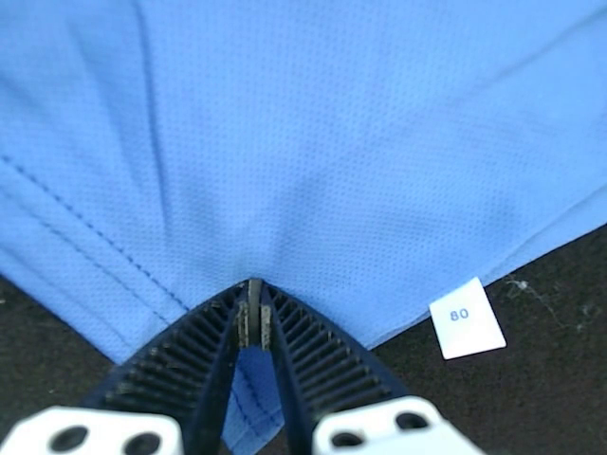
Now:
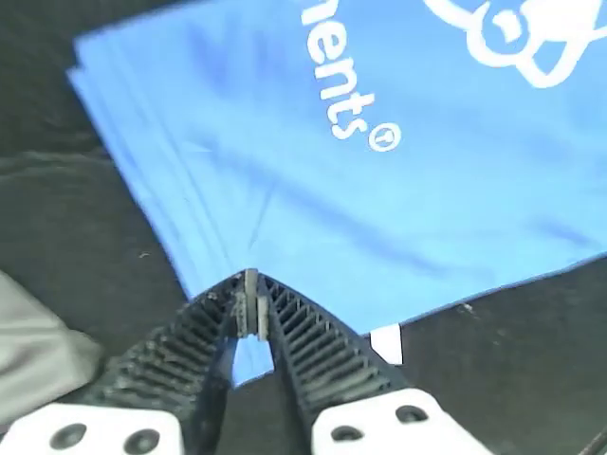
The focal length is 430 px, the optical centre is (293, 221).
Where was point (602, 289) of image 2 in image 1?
out of view
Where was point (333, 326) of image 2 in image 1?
on the gripper
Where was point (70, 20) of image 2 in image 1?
out of view
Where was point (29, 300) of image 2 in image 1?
out of view
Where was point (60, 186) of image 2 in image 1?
out of view
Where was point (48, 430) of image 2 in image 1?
on the gripper
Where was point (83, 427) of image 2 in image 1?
on the gripper
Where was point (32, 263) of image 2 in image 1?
out of view
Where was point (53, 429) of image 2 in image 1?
on the gripper
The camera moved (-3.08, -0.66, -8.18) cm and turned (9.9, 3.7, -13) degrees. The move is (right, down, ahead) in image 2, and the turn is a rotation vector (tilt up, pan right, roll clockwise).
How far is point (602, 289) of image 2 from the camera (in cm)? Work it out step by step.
Same point in image 1: out of view, so can't triangulate
Estimated depth ≈ 25.2 cm
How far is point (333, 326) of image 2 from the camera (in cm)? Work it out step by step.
Same point in image 1: it moves with the camera, so can't triangulate
Estimated depth ≈ 10.4 cm
